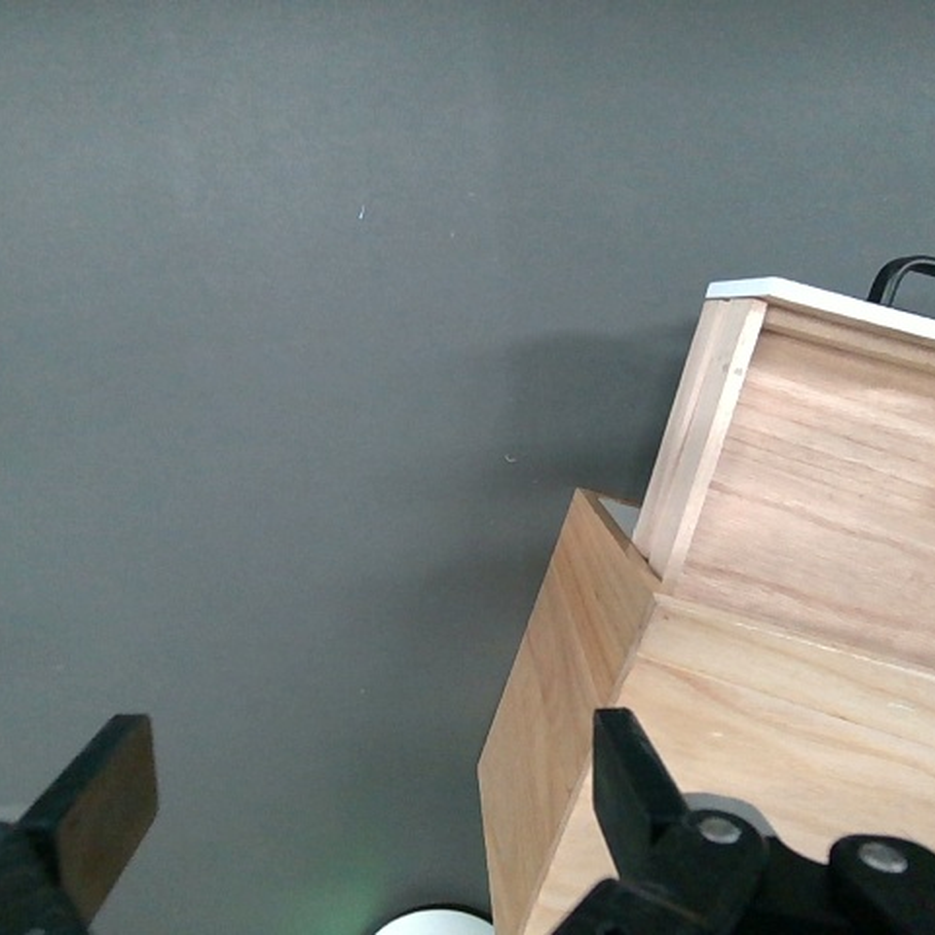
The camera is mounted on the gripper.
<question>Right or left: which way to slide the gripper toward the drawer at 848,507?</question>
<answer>right</answer>
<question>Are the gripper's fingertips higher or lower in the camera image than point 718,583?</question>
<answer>lower</answer>
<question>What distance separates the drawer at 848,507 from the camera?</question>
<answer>45.1 centimeters</answer>
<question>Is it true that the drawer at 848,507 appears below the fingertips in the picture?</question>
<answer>no</answer>
